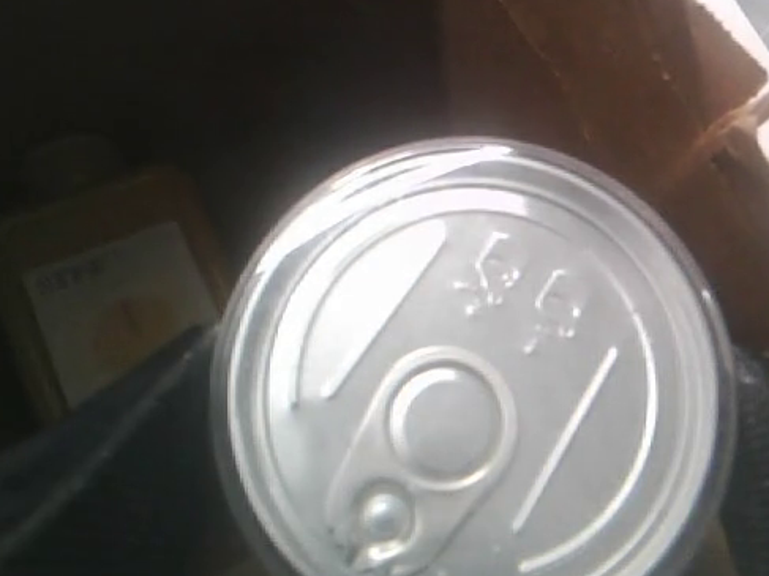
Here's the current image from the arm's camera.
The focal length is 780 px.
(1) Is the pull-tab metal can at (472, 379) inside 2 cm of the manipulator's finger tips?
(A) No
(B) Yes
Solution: (A)
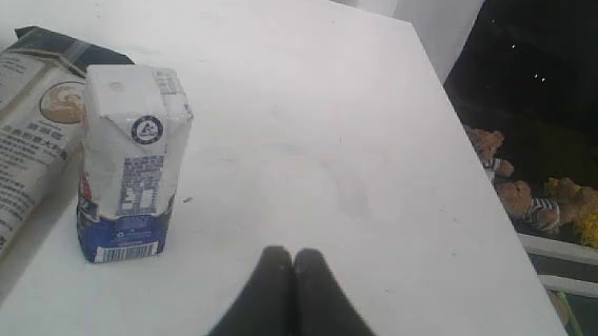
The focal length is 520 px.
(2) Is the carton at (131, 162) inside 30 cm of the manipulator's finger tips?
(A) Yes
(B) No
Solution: (A)
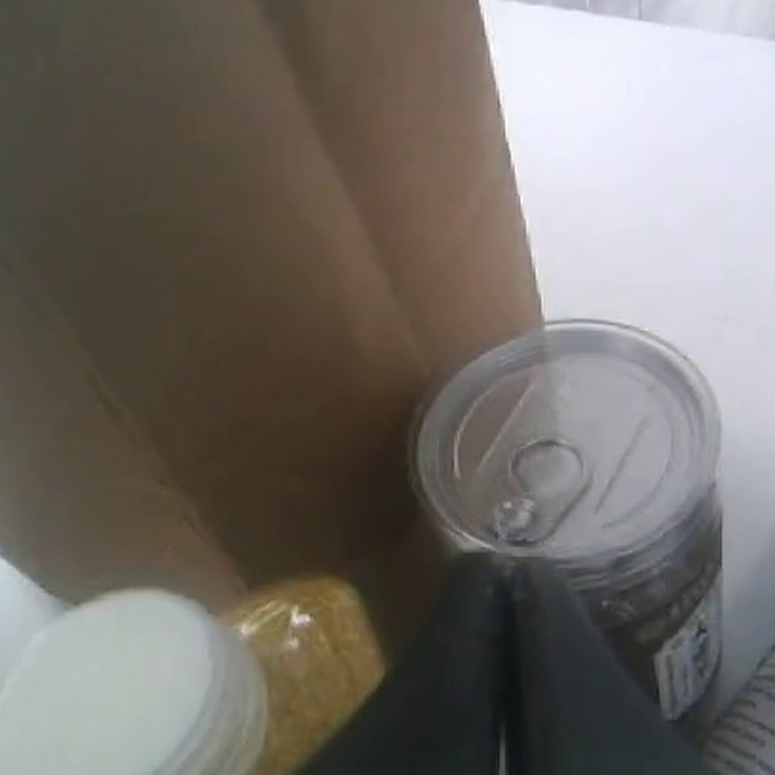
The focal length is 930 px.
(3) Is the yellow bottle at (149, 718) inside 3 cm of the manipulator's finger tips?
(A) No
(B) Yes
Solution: (A)
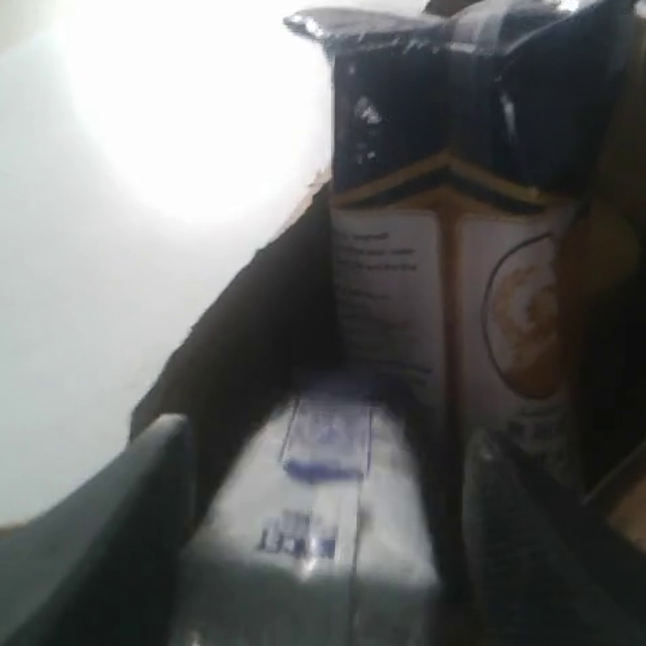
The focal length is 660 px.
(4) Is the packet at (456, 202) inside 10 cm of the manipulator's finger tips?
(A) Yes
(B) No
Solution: (A)
